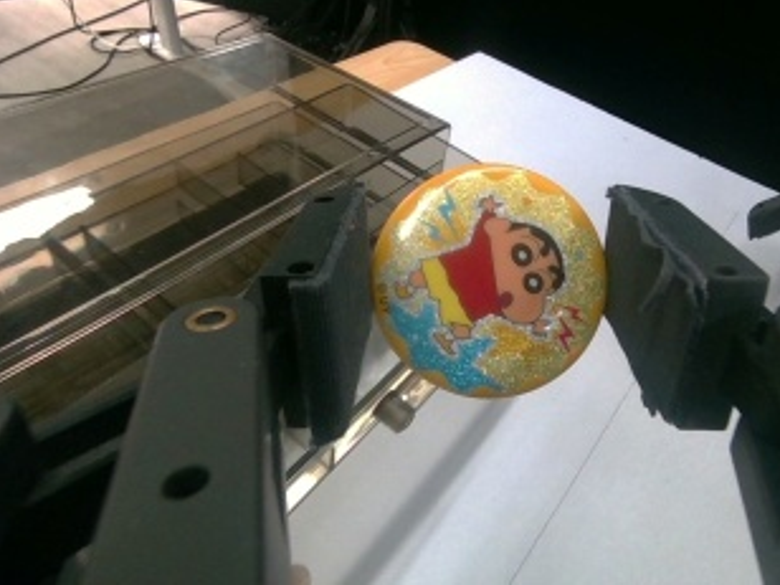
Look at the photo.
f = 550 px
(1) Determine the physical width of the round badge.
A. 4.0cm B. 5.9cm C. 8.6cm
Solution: A
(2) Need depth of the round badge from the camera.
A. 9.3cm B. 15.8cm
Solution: A
